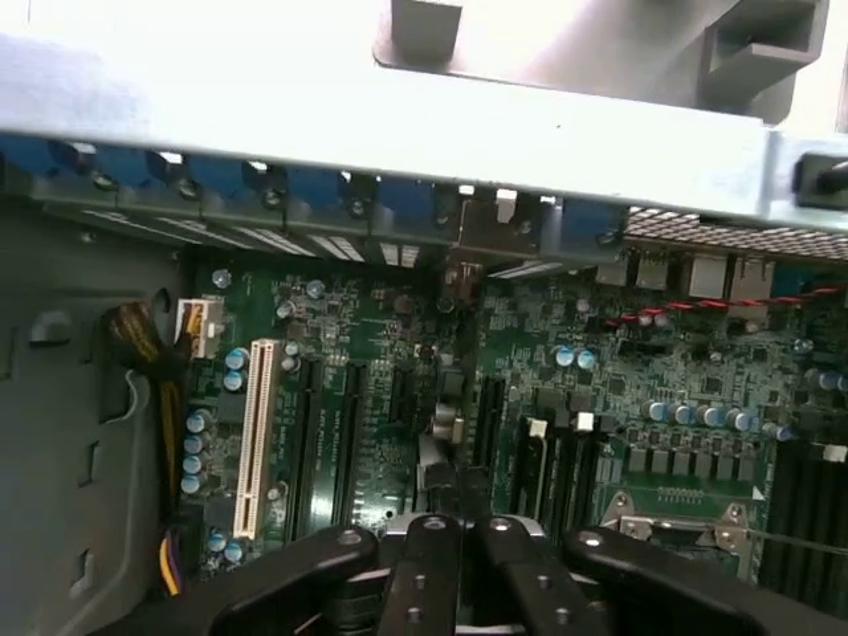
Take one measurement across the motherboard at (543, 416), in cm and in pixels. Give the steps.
Physical size ~ 30.0 cm
Edges: (190, 413), (838, 419)
Apparent size = sqrt((838 - 190)**2 + (419 - 413)**2) = 648 px
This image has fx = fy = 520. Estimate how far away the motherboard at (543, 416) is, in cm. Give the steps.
Depth = focal length * physical size / apparent size = 520 * 30.0 / 648 = 24.1 cm
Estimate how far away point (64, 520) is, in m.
0.164
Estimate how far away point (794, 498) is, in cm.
24.4
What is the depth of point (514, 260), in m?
0.145
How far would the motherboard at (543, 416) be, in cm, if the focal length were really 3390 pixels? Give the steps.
Depth = focal length * physical size / apparent size = 3390 * 30.0 / 648 = 156.9 cm
